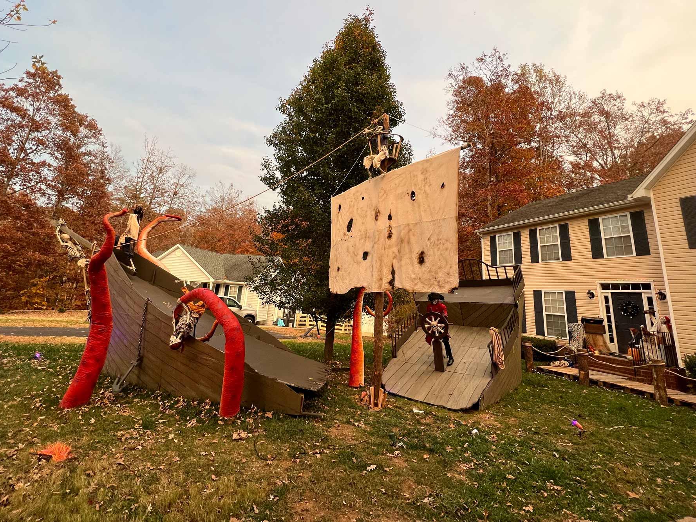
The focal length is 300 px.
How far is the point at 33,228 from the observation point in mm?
19255

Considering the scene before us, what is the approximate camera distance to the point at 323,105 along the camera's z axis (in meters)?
9.79

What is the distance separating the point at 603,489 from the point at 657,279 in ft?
39.3

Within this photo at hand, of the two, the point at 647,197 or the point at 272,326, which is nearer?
the point at 647,197

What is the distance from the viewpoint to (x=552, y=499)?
3.73 metres

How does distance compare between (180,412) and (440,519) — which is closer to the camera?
(440,519)

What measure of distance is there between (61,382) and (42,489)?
4.41 metres

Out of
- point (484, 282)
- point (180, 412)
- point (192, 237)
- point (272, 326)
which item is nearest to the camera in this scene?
point (180, 412)

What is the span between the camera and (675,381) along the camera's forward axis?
9309 mm

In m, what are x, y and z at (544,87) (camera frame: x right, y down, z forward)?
(17.69, -15.76, 27.98)

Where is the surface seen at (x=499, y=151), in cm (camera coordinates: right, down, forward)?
(1256, -916, 2555)

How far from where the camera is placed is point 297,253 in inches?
389

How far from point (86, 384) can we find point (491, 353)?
8.23 meters

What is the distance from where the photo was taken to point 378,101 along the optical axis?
10.2m

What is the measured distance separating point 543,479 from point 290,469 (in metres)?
3.39

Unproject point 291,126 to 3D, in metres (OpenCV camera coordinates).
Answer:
(-2.05, -4.81, 10.44)

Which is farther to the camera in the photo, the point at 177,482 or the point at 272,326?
the point at 272,326

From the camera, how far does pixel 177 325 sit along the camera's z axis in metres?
5.14

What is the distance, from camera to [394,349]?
358 inches

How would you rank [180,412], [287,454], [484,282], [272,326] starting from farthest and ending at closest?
1. [272,326]
2. [484,282]
3. [180,412]
4. [287,454]

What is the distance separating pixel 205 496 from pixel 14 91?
102 ft

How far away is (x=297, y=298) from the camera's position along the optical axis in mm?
9588

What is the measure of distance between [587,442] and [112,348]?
10.0 m
